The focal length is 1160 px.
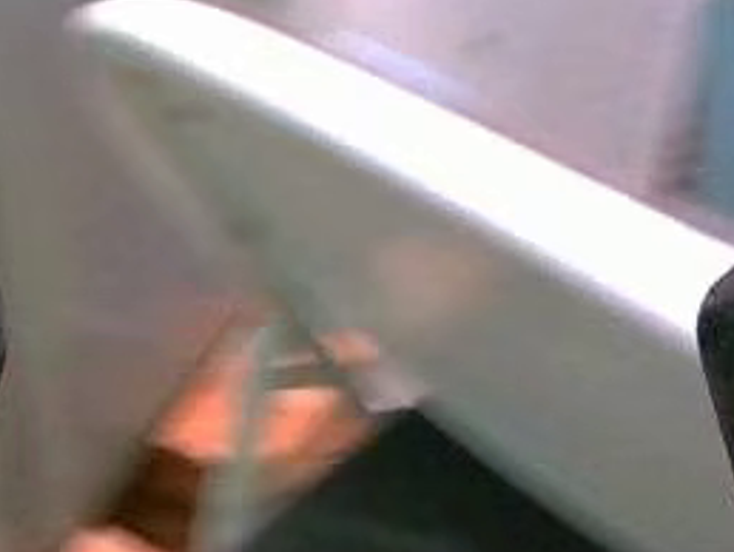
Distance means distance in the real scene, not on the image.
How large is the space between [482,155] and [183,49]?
10.0 cm

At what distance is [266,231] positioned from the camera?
41.2 cm

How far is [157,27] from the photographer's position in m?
0.323

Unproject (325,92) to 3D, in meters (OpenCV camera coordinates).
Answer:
(-0.011, -0.046, 0.286)

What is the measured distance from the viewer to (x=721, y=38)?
633mm

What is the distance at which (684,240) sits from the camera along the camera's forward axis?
9.26 inches

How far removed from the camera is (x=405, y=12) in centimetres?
87.5

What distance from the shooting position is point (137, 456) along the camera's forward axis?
2.872 feet

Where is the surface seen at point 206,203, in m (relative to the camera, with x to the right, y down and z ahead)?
(-0.062, -0.028, 0.433)

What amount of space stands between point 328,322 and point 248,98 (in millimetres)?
208

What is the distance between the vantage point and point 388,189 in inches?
10.73

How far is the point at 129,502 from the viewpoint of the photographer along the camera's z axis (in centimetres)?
88.4

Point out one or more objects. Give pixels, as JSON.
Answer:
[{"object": "tilted chair seat", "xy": [470, 268]}]
